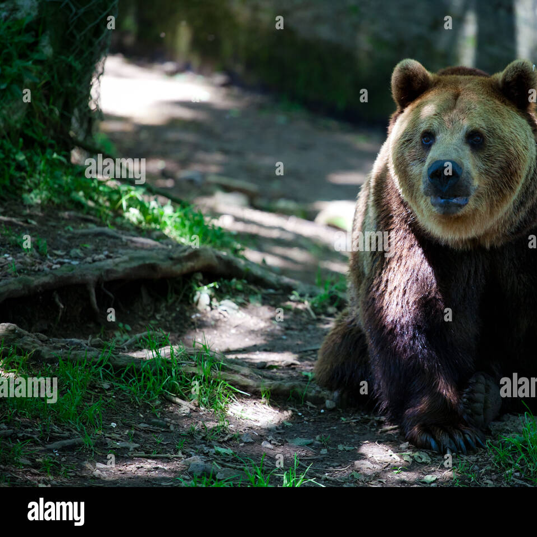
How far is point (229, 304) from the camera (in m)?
6.64
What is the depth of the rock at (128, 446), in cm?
416.8
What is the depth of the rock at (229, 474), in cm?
396.9
